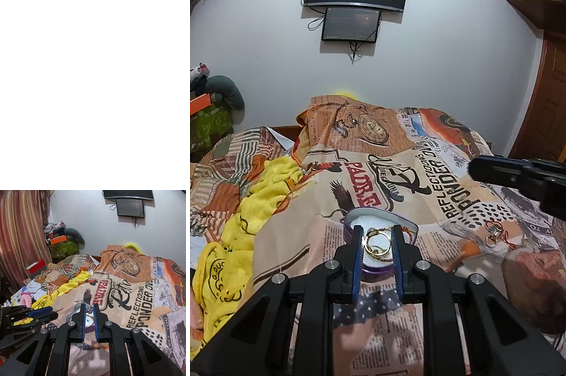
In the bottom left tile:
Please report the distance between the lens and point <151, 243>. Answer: approximately 102.1 centimetres
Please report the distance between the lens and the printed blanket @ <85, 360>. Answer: approximately 13.9 centimetres
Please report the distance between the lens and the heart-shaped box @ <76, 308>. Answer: approximately 28.4 centimetres
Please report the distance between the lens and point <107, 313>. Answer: approximately 28.9 centimetres
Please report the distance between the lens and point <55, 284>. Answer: approximately 68.6 centimetres
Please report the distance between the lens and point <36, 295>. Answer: approximately 60.5 centimetres
